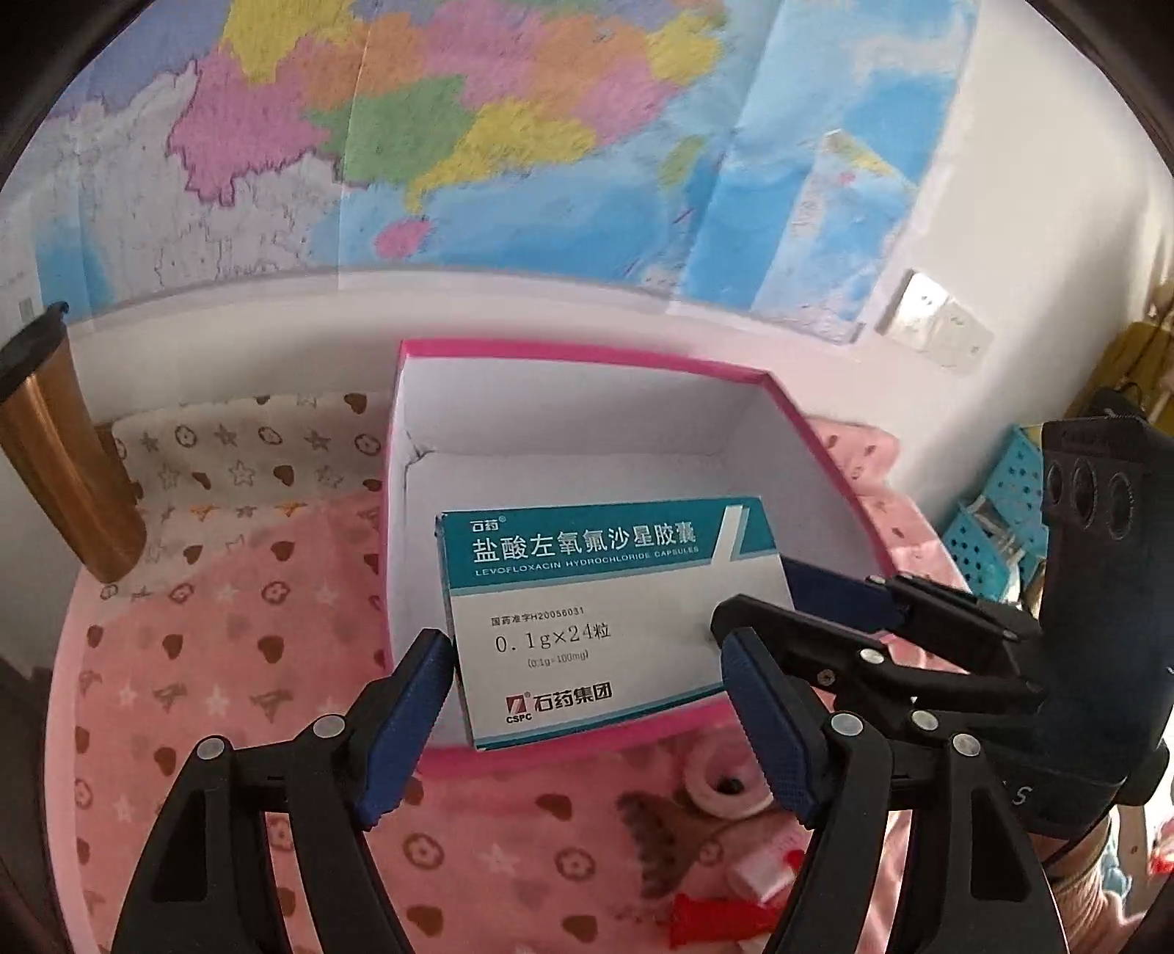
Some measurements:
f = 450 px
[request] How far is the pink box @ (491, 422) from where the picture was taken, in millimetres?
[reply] 325 millimetres
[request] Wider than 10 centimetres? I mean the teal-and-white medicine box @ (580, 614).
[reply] nope
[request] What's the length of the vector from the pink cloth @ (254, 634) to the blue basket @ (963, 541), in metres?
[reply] 1.131 metres
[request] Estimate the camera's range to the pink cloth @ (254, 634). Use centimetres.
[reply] 21.8 centimetres
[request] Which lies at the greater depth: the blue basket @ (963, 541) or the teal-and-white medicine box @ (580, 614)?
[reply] the blue basket
